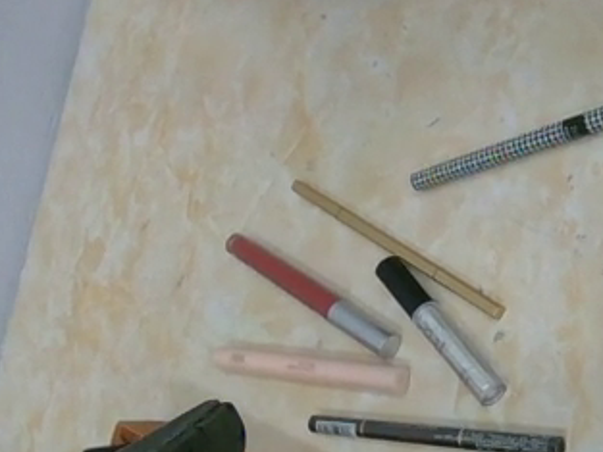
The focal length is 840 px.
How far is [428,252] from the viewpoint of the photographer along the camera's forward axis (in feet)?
1.332

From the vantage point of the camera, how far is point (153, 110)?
1.936 feet

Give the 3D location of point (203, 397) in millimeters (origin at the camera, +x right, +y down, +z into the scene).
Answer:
(-56, 100, 499)

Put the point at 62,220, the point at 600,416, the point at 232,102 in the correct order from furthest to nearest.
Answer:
the point at 62,220, the point at 232,102, the point at 600,416

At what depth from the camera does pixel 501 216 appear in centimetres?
38.1

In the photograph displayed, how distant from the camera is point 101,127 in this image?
2.058 ft

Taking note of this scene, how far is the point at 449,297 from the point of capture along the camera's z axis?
39.2 centimetres

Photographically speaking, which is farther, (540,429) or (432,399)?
(432,399)

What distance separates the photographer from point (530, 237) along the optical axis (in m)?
0.367

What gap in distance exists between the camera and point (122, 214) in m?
0.590

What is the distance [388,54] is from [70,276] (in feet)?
0.955

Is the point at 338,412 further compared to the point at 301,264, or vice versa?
the point at 301,264

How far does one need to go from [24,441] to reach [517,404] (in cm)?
39.4

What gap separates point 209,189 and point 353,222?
128 millimetres

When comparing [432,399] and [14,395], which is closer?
[432,399]

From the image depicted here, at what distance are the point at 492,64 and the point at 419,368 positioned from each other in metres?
0.151

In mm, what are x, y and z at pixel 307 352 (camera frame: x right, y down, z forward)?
(4, 68, 449)

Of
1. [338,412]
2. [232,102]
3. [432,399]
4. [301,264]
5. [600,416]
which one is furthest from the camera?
[232,102]

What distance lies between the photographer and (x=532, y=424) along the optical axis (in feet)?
1.137

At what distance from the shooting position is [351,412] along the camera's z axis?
1.375ft

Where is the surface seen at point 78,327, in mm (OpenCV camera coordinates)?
(-147, 71, 600)

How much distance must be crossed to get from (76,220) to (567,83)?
0.380 meters

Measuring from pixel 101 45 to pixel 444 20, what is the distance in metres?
0.303
